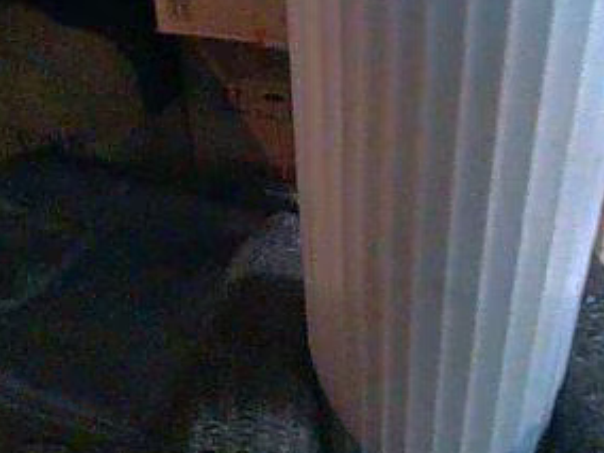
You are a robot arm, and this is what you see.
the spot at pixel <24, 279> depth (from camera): 0.932 m.
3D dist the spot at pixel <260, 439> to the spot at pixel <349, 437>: 0.008 m.
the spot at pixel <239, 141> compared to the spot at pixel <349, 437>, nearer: The spot at pixel <349, 437>.
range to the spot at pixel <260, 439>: 0.067 m.
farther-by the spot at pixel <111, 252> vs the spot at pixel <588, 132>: 0.896 m.
